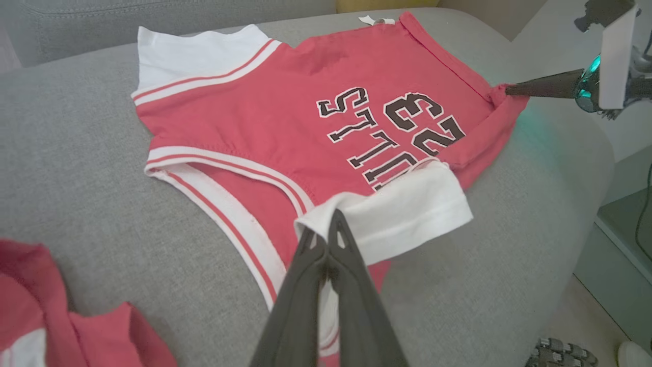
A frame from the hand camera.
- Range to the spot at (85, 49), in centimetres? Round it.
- Around 32 cm.
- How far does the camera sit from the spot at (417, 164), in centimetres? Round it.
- Roughly 24 cm from the viewpoint.
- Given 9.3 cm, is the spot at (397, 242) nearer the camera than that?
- No
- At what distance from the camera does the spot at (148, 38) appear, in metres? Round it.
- Somewhere near 0.26 m.
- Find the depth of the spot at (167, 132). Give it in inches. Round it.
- Its depth is about 8 in.
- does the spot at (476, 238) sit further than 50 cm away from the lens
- No
